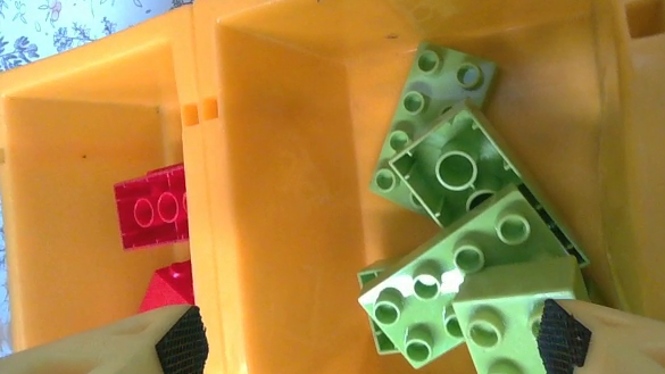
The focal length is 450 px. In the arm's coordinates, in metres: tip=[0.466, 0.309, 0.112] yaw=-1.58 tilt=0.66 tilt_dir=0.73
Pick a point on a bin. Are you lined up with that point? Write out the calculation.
Bin: at (296, 166)
Where the gripper would land if lowered vertically: (444, 273)
Error right in the image ≈ -0.050 m
Error up in the image ≈ 0.034 m
Image right, in the arm's axes = (cos(yaw), sin(yaw)) = (cos(-1.58), sin(-1.58)) = (-0.009, -1.000)
Image up, in the arm's axes = (-sin(yaw), cos(yaw)) = (1.000, -0.009)
Move = error right · image right + error up · image up = -0.050 · (-0.009, -1.000) + 0.034 · (1.000, -0.009) = (0.034, 0.050) m
Goal = tip + move = (0.466, 0.309) + (0.034, 0.050) = (0.500, 0.359) m
Length of the move = √(0.034² + 0.050²) = 0.060 m
Lined up (within 0.02 m)? 0.060 ≥ 0.02, so no
